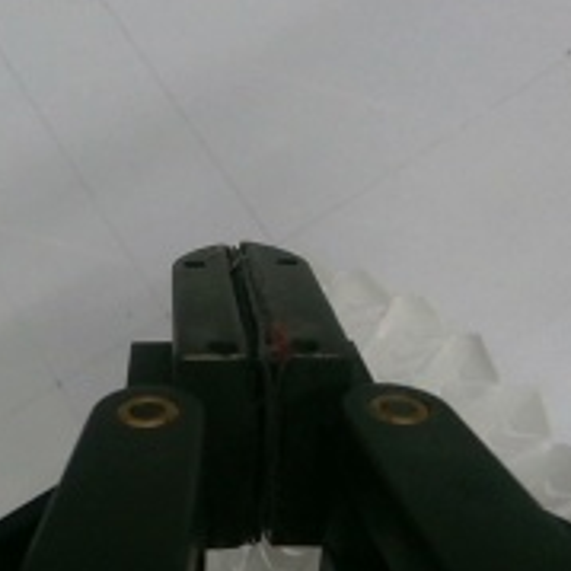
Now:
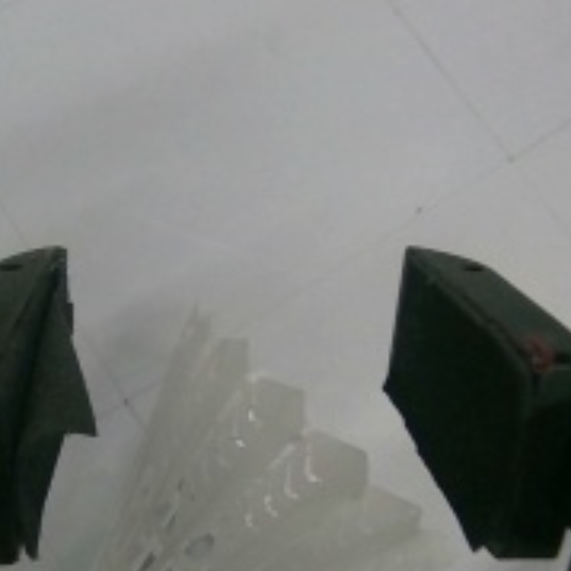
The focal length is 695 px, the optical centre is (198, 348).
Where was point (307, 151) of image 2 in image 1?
[449, 1]
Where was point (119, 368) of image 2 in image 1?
[267, 216]
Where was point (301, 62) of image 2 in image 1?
out of view
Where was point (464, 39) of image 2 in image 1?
out of view
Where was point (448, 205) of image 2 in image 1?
out of view
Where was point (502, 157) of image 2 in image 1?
out of view
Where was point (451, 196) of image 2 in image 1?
out of view
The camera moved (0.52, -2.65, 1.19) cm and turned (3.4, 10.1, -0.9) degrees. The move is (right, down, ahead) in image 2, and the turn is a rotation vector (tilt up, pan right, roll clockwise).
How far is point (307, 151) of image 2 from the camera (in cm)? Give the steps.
Same point in image 1: (449, 1)
Lens distortion: small
Corrected for the turn = (449, 1) rotated by (-3.4, -10.1, 0.9) degrees = (317, 68)
Shift in y = 68 - 151 = -83 px
Pixels from centre = 68 - 348 = -280 px
Depth = (focal length * move down - pixels from centre * move ahead) / shift = (695 * (-2.65) - (-280) * 1.19) / (-83) = (-1841.75 - (-333.2)) / (-83) = -1508.55 / (-83) = 18.2 cm
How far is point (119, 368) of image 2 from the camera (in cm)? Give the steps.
Same point in image 1: (267, 216)
Lens distortion: small
Corrected for the turn = (267, 216) rotated by (-3.4, -10.1, 0.9) degrees = (146, 259)
Shift in y = 259 - 368 = -109 px
Pixels from centre = 259 - 348 = -89 px
Depth = (focal length * move down - pixels from centre * move ahead) / shift = (695 * (-2.65) - (-89) * 1.19) / (-109) = (-1841.75 - (-105.91)) / (-109) = -1735.84 / (-109) = 15.9 cm
